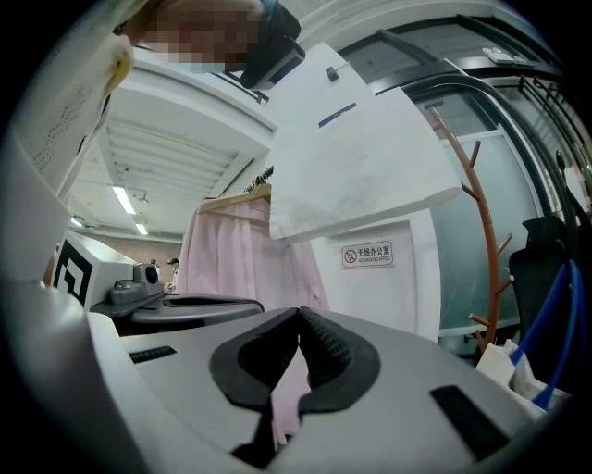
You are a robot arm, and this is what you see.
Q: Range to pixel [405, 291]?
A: Roughly 48.8 centimeters.
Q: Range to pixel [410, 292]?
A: Roughly 47.4 centimeters.
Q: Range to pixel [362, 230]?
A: Roughly 63.4 centimeters.
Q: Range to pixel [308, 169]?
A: Roughly 32.6 centimeters.
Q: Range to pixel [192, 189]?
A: Roughly 217.4 centimeters.
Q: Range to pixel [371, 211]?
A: Roughly 21.4 centimeters.
